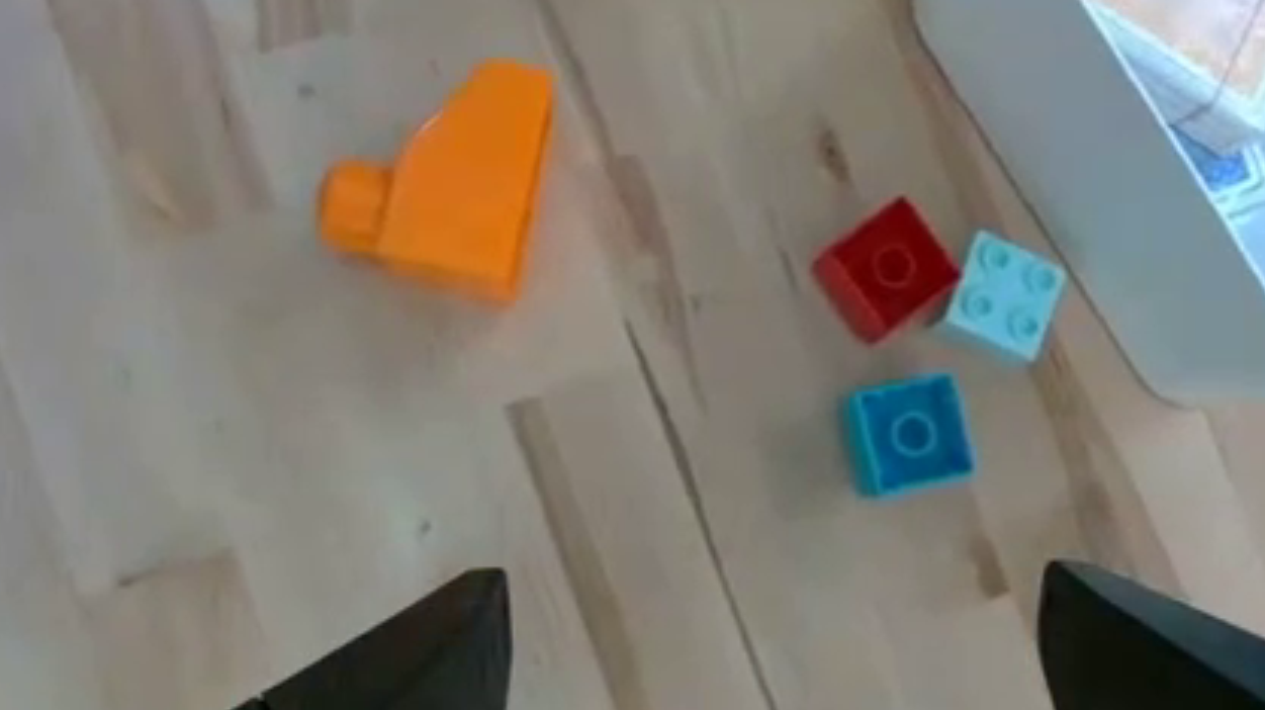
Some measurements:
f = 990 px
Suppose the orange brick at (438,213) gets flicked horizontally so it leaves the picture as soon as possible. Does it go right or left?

left

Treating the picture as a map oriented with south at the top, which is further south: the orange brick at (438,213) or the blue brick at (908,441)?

the orange brick

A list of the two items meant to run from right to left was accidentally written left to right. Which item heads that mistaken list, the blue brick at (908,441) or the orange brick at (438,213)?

the orange brick

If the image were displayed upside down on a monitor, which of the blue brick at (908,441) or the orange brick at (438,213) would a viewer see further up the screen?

the blue brick

